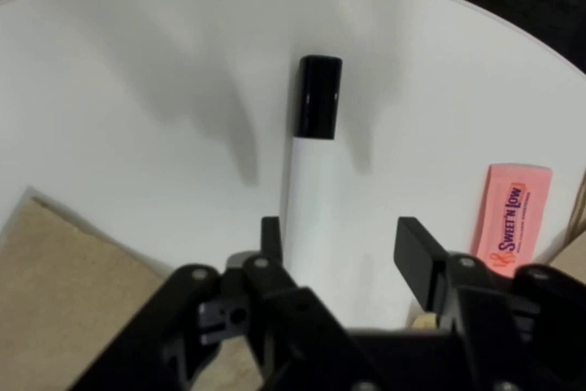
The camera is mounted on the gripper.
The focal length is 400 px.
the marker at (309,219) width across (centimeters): 2
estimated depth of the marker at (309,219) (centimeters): 19
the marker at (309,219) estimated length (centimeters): 10
